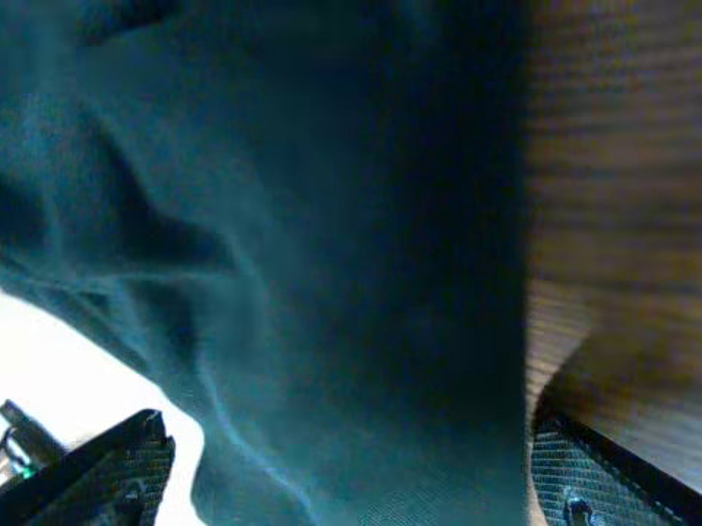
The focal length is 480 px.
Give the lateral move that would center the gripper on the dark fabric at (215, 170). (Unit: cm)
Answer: left: 3.3
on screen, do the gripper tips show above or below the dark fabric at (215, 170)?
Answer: below
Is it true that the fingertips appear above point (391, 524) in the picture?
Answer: yes
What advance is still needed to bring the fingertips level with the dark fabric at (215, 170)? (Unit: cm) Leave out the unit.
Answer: 3.9
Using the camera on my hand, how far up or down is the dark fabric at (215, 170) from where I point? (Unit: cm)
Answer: up: 4.4
